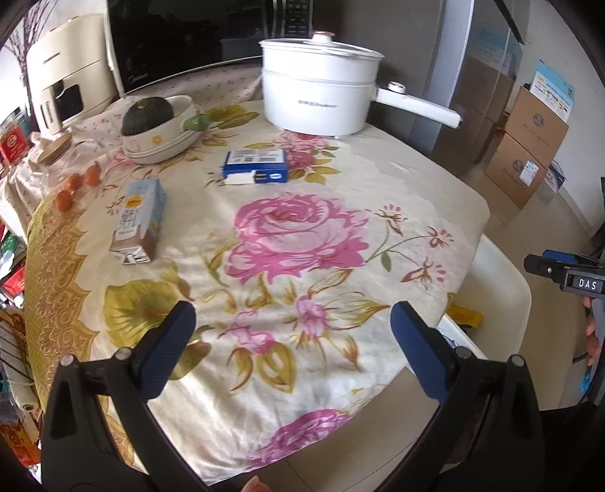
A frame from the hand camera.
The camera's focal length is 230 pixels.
Question: For this image, is the camera closer to the spot at (140, 205) or not, when compared with the spot at (283, 320)? Write 1 for yes and 0 for no.
Answer: 0

Question: distance camera the spot at (137, 296)
Reply in plain English.
Answer: In this image, the depth of the spot at (137, 296) is roughly 0.210m.

Question: Please report the distance between the lens and the spot at (162, 411). Reply in plain English.
Answer: The spot at (162, 411) has a depth from the camera of 0.142m.

Question: Report the depth value at the spot at (334, 139). Reply in plain English.
Answer: The spot at (334, 139) has a depth from the camera of 0.408m.

